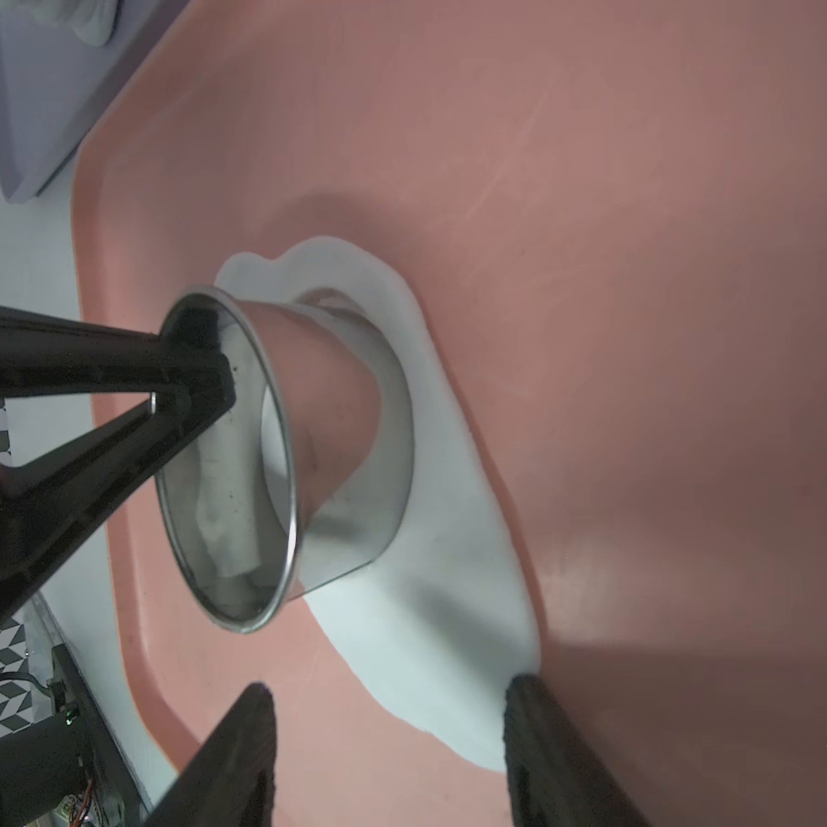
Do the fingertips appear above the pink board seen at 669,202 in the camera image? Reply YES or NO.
NO
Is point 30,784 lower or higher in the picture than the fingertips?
lower
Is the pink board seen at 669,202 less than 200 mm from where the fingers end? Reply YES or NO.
YES
